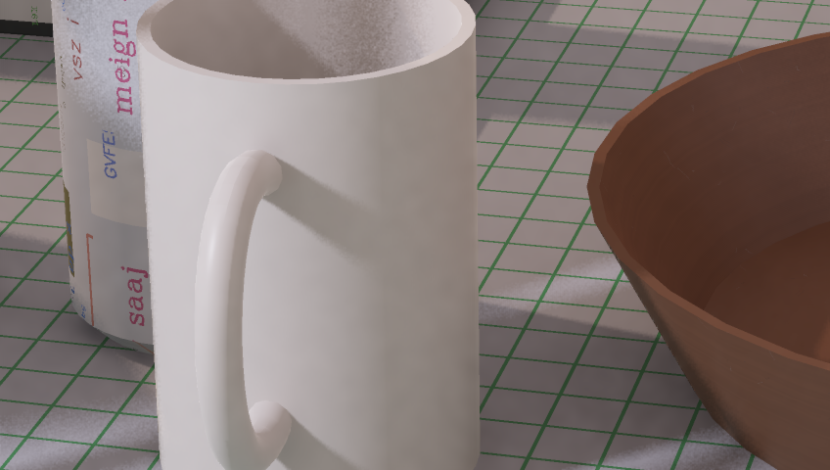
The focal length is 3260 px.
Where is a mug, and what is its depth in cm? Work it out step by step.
Location: (312, 232)
Endpoints: (148, 236), (477, 233)
Size in the image = sqrt((477 - 148)^2 + (236 - 233)^2) = 329 px
Real size: about 7.2 cm
Depth = focal length * real size / size in the image = 3260 * 7.2 / 329 = 71.3 cm
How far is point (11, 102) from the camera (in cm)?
95.5
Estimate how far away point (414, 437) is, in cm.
71.7
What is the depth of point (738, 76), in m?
0.85
